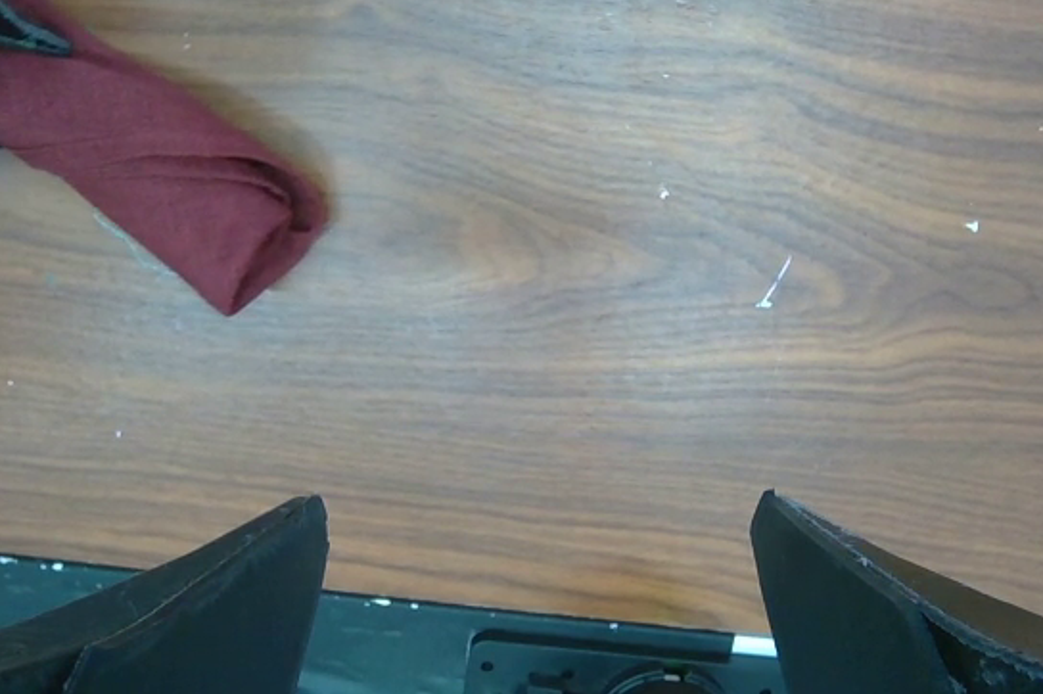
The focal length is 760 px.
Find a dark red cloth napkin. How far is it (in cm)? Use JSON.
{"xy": [194, 186], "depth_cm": 27.2}
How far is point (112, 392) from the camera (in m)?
0.33
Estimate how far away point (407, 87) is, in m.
0.29
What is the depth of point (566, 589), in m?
0.37
